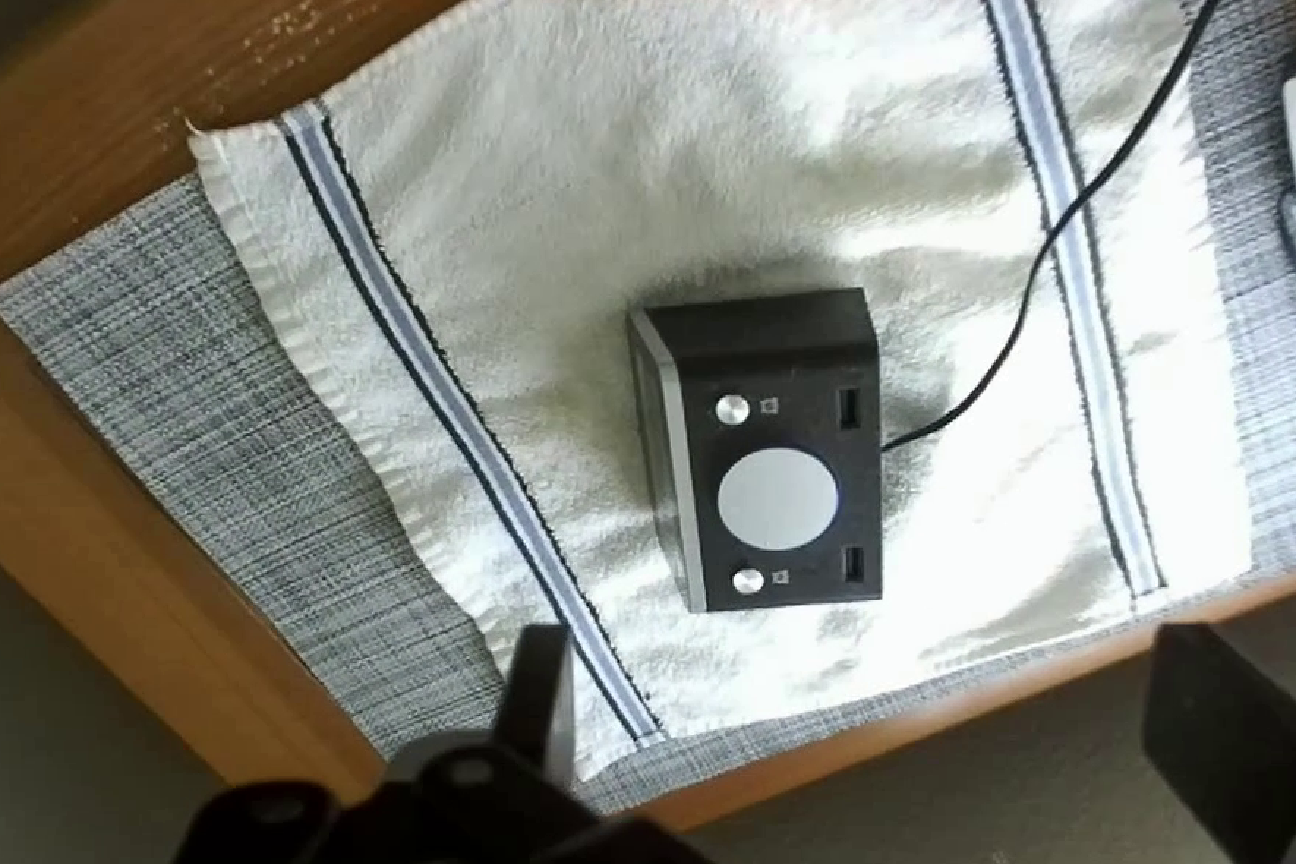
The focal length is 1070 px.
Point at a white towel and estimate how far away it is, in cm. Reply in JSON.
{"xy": [598, 183], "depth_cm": 36.7}
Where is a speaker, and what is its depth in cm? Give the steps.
Location: (776, 460)
Opposite edges: (748, 298), (773, 605)
Size in pixels = sqrt((773 - 748)**2 + (605 - 298)**2) = 308 px
Real size ~ 10.9 cm
Depth = focal length * real size / size in pixels = 1070 * 10.9 / 308 = 37.9 cm
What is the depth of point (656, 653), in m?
0.473
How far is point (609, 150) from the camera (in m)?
0.361
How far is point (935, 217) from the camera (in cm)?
37.1
